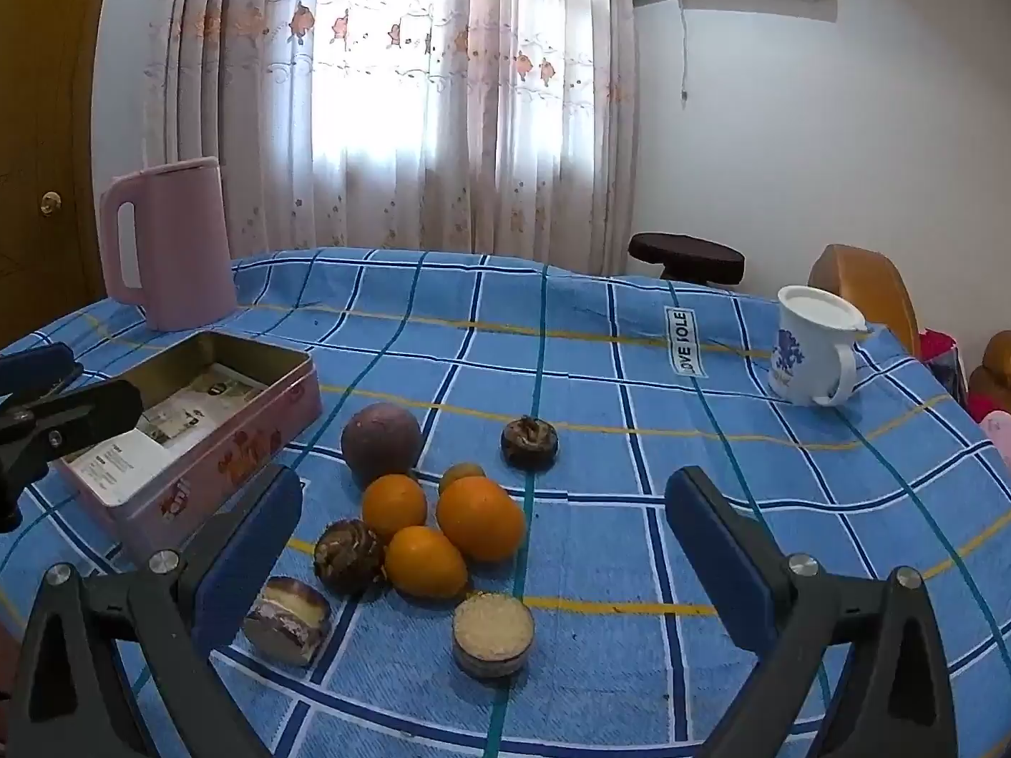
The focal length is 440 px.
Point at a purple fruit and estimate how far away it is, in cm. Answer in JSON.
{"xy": [383, 435], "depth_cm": 24.6}
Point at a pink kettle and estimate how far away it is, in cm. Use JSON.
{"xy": [184, 289], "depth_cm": 46.1}
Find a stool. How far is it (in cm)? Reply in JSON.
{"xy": [693, 260], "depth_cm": 186.9}
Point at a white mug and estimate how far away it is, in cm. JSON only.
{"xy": [813, 357], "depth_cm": 32.5}
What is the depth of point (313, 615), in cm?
15.0
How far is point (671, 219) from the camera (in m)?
2.392
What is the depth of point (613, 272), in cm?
252.0
